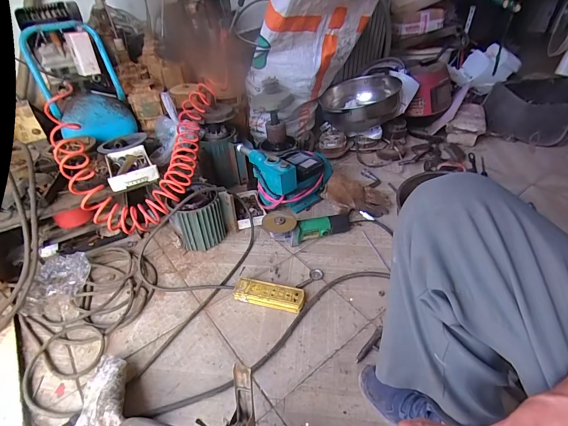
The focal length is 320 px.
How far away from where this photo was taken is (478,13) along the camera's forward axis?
1752 mm

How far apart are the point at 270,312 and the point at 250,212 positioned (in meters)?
0.375

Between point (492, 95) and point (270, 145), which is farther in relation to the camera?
point (492, 95)

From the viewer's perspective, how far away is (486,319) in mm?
349

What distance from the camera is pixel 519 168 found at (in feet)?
4.248

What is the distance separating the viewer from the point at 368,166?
4.363 feet

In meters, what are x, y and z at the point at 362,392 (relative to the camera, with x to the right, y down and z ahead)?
(0.156, 0.354, 0.630)

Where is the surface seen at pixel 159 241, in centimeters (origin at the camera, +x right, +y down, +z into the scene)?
(-40.1, 9.0, 102.8)

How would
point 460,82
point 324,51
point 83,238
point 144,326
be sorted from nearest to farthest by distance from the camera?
point 144,326 < point 83,238 < point 324,51 < point 460,82

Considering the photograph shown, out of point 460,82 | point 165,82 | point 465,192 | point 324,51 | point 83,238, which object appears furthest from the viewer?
point 460,82

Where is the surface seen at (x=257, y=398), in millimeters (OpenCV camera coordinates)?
(-54, 374, 643)

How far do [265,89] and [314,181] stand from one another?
38.5cm

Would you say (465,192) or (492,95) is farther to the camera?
(492,95)

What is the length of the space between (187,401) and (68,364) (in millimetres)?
307

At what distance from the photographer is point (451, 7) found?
167.4cm

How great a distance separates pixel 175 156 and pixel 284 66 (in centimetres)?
55.1

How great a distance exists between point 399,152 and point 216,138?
0.767 meters

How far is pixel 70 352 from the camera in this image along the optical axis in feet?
2.439

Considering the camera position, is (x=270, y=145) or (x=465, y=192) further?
(x=270, y=145)

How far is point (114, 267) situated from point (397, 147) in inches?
46.17

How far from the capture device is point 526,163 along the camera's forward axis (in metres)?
1.313

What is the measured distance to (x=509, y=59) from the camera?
1556mm

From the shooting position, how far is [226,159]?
1189 mm
